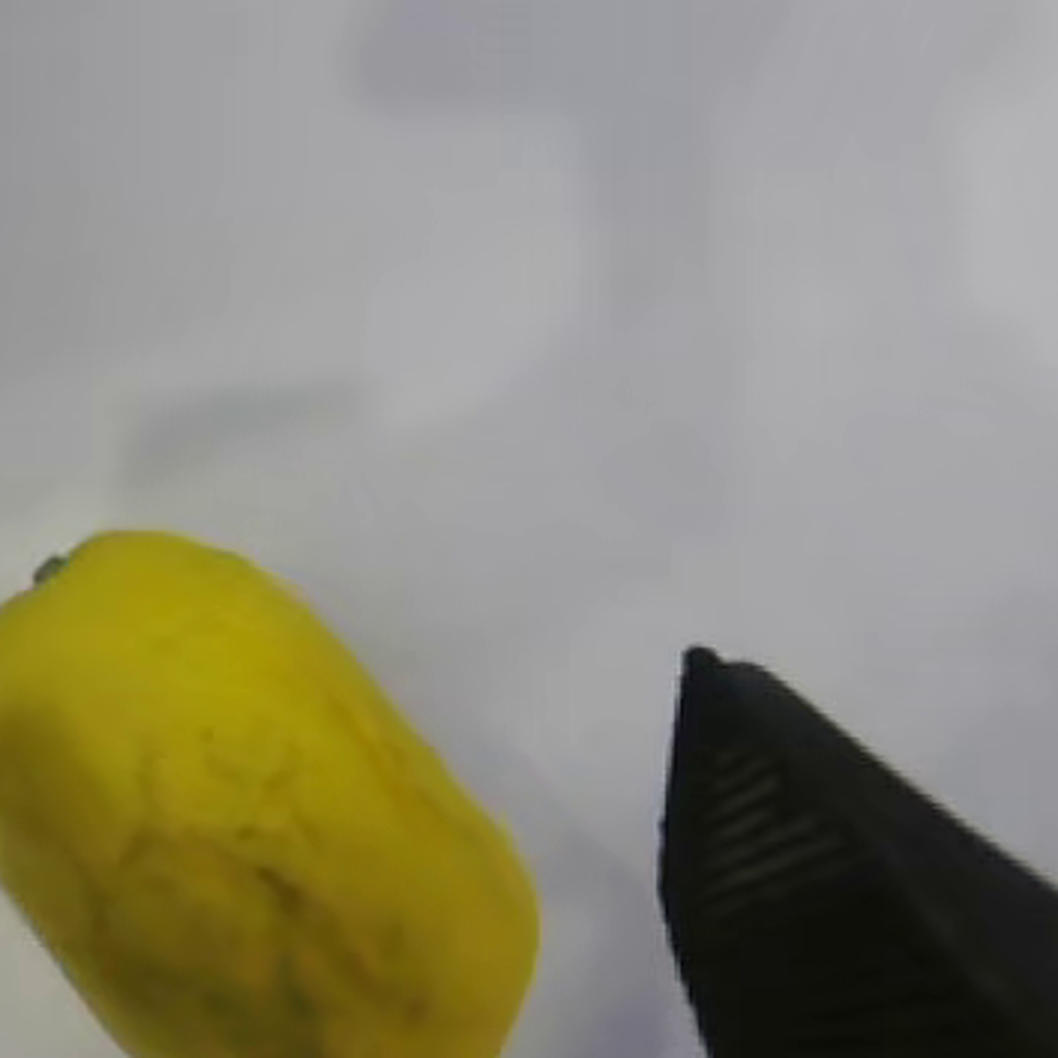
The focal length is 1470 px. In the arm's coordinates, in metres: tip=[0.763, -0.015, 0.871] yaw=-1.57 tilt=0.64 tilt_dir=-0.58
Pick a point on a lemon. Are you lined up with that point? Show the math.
Lemon: at (265, 882)
Spot straight below the gripper: (225, 740)
Offset right in the picture: about 0.003 m
Offset up in the picture: about -0.013 m
Picture right, in the arm's axes = (cos(yaw), sin(yaw)) = (cos(-1.57), sin(-1.57)) = (0.001, -1.000)
Picture up, in the arm's axes = (-sin(yaw), cos(yaw)) = (1.000, 0.001)
Move = offset right * picture right + offset up * picture up = 0.003 * (0.001, -1.000) + (-0.013) * (1.000, 0.001) = (-0.013, -0.003) m
Target = tip + move = (0.763, -0.015) + (-0.013, -0.003) = (0.750, -0.018) m
Length of the move = sqrt((-0.013)^2 + (-0.003)^2) = 0.013 m
Lined up (within 0.02 m)? 0.013 < 0.02, so yes
